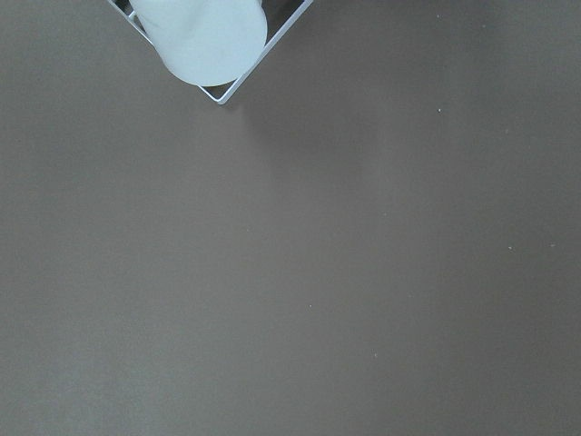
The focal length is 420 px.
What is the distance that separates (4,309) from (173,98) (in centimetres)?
25.3

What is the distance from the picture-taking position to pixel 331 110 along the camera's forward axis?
365 millimetres

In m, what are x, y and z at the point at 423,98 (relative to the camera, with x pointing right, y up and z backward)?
(0.113, 0.104, -0.361)

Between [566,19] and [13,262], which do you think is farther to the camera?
[13,262]

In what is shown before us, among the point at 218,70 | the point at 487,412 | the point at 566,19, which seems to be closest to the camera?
the point at 218,70

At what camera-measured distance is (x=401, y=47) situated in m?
0.358

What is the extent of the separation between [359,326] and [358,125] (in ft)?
0.582

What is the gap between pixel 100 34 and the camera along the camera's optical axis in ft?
1.210

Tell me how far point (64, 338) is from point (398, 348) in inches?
12.07

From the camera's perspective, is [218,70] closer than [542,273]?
Yes

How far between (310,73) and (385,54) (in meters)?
0.065

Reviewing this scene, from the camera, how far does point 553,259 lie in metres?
0.366

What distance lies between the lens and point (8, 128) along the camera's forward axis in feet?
1.244

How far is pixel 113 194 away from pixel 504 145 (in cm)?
34.4

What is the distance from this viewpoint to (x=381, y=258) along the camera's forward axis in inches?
14.68

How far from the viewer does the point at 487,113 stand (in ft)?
1.178

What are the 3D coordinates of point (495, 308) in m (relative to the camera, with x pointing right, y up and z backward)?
(0.180, -0.077, -0.371)

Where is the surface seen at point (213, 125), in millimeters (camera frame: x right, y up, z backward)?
(-68, 83, -371)

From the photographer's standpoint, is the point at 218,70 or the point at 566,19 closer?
the point at 218,70

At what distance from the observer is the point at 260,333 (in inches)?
15.08

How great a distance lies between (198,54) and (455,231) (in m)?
0.254

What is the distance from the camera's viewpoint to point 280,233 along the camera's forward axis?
375mm

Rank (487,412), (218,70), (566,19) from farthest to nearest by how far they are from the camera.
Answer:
(487,412) > (566,19) > (218,70)
